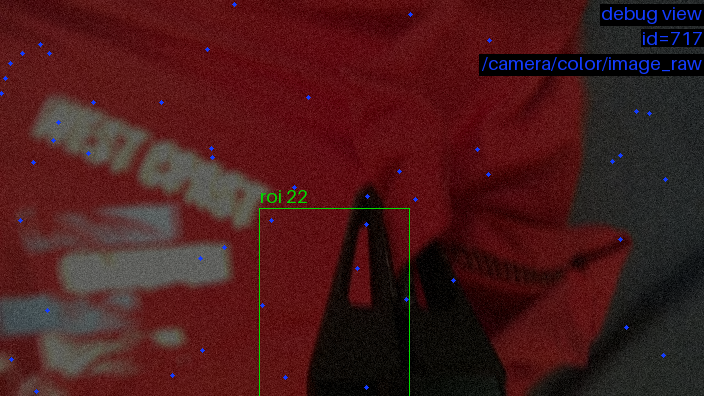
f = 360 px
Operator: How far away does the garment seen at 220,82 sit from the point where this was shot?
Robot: Close to 18.6 centimeters.
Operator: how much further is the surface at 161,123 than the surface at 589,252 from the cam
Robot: Roughly 5.2 centimeters farther from the camera.
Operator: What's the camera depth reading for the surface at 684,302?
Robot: The depth is 15.7 centimeters.
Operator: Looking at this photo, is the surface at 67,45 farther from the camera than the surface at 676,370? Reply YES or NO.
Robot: YES
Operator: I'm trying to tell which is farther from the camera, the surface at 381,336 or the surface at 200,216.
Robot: The surface at 200,216, it's more distant.
